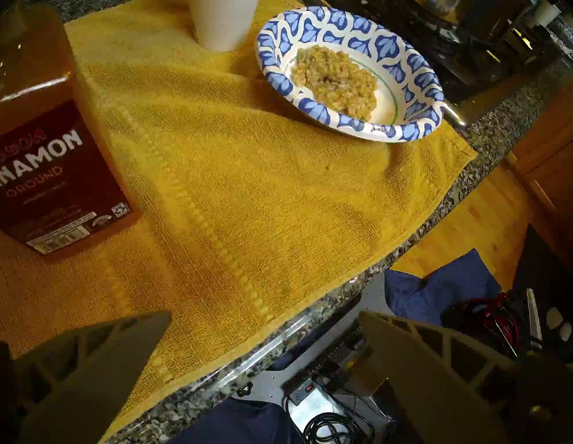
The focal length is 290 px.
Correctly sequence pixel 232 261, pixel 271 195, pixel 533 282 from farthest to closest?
pixel 533 282 > pixel 271 195 > pixel 232 261

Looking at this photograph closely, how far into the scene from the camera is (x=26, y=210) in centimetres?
11.3

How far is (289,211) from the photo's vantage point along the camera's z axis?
221mm

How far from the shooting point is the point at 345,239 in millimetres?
221

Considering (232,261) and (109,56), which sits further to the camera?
(109,56)

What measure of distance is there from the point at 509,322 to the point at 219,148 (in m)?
1.193

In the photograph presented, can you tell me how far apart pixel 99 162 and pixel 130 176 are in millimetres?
83

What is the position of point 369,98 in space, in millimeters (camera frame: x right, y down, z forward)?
(84, -125, 285)

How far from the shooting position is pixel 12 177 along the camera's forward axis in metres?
0.094

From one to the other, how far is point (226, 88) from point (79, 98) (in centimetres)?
16.7

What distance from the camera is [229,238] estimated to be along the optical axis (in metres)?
0.201

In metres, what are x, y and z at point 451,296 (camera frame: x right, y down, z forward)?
(0.727, 0.320, 1.206)

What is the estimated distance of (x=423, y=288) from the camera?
1.193 meters

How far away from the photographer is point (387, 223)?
9.14 inches

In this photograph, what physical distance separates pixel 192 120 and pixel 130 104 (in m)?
0.055

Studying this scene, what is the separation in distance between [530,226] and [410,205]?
1894 mm

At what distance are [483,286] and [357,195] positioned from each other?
138.4 cm

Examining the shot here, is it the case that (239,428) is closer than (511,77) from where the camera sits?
No

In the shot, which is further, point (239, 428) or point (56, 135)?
point (239, 428)

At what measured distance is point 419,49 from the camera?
1.075ft

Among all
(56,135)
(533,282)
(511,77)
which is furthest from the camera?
(533,282)

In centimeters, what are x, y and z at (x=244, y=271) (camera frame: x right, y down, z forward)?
(-2.8, 3.4, 19.3)

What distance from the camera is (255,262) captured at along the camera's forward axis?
19.8 cm
